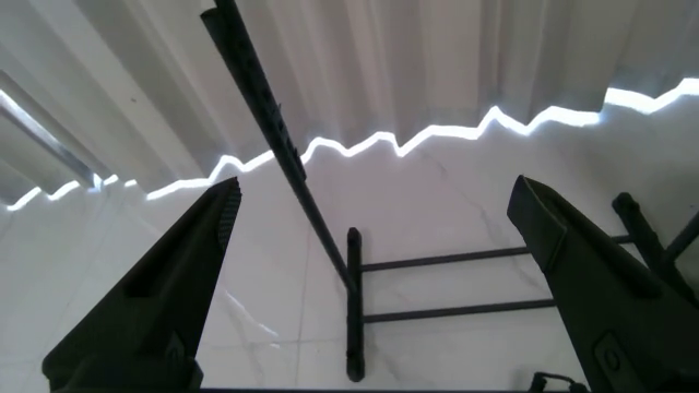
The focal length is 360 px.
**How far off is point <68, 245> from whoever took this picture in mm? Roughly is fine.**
around 1264 mm

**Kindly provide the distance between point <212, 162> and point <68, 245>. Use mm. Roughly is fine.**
around 593 mm

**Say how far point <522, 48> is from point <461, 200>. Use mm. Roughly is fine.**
around 460 mm

